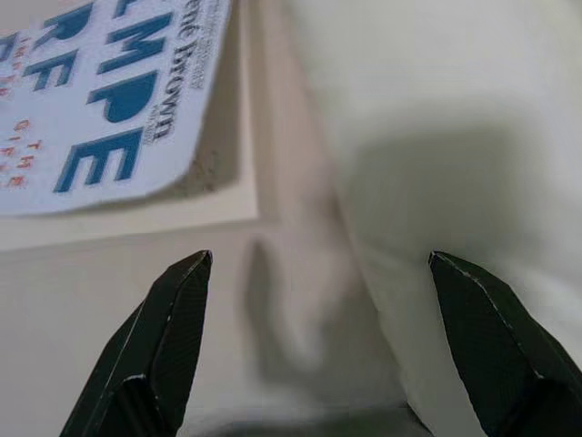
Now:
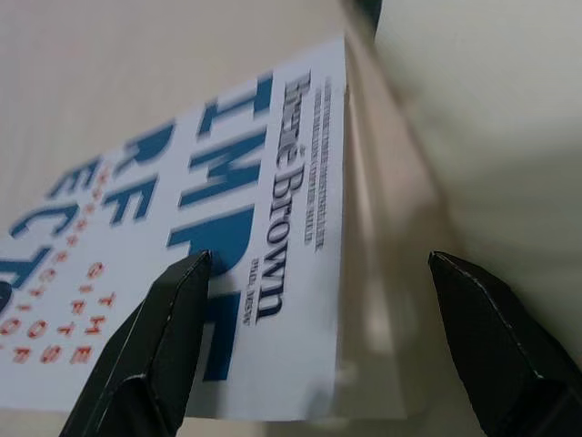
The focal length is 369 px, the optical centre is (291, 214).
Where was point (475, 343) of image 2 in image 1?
on the gripper
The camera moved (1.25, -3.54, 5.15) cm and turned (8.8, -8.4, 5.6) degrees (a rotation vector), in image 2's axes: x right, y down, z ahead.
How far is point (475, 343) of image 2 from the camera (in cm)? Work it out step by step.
Same point in image 1: it moves with the camera, so can't triangulate
Depth by eye ≈ 8.3 cm
